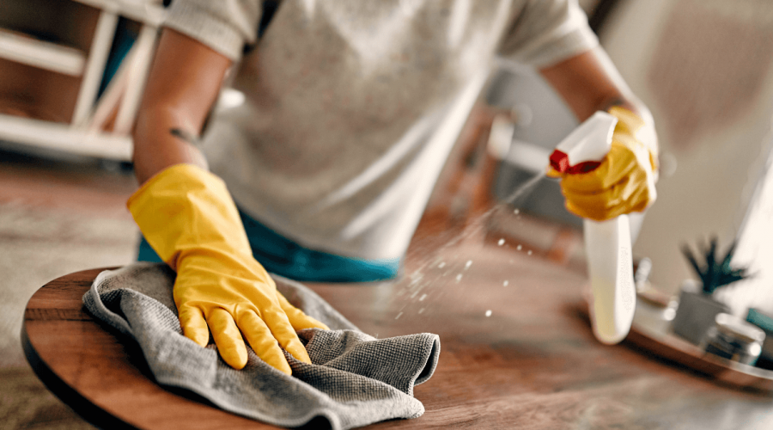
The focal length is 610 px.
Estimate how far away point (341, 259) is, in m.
0.911
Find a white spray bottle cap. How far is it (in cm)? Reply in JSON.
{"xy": [585, 144], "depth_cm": 67.5}
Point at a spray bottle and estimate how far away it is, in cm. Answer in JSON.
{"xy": [602, 234], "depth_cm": 71.5}
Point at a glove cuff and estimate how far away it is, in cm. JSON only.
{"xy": [186, 212], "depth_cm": 62.2}
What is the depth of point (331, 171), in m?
0.886
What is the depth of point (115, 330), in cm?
47.6
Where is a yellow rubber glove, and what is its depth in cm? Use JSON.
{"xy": [216, 269], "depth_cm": 58.7}
